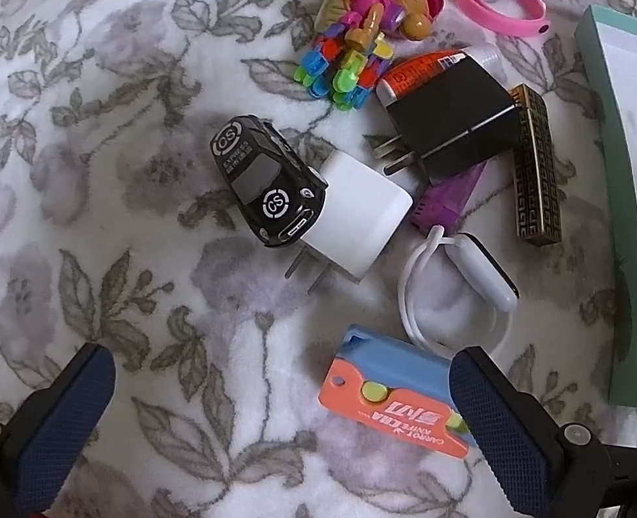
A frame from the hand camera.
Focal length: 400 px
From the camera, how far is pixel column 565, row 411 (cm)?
About 16.1 centimetres from the camera.

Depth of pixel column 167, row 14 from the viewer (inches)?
Its depth is about 8.8 inches.

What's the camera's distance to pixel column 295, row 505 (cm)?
Its depth is about 16.2 centimetres.

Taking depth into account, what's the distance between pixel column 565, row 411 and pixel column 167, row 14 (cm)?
33.6 centimetres or so.

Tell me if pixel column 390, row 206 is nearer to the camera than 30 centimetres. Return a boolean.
True

